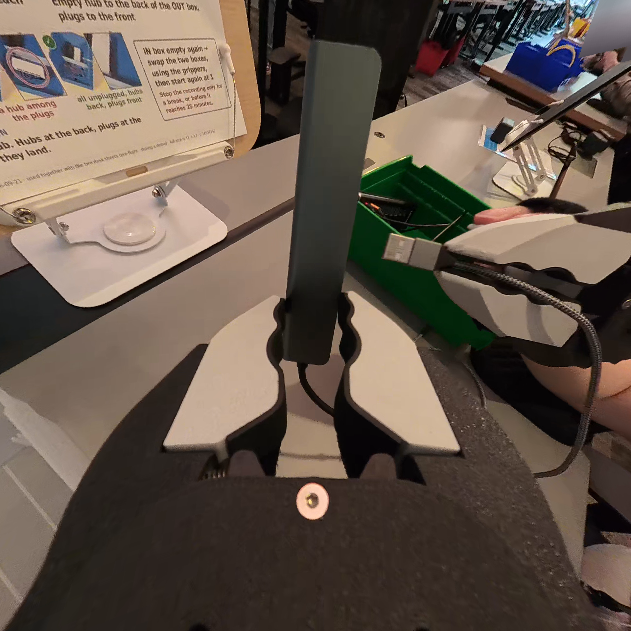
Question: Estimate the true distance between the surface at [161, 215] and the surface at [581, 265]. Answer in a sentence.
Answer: The actual distance between the surface at [161, 215] and the surface at [581, 265] is close to 475 millimeters.

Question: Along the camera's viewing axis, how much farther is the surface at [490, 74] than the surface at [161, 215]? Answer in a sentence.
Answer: Seen from the camera, the surface at [490, 74] lies further off than the surface at [161, 215] by about 974 millimeters.

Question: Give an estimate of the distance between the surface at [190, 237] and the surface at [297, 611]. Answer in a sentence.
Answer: A string stretched from the surface at [190, 237] to the surface at [297, 611] would measure 433 millimeters.

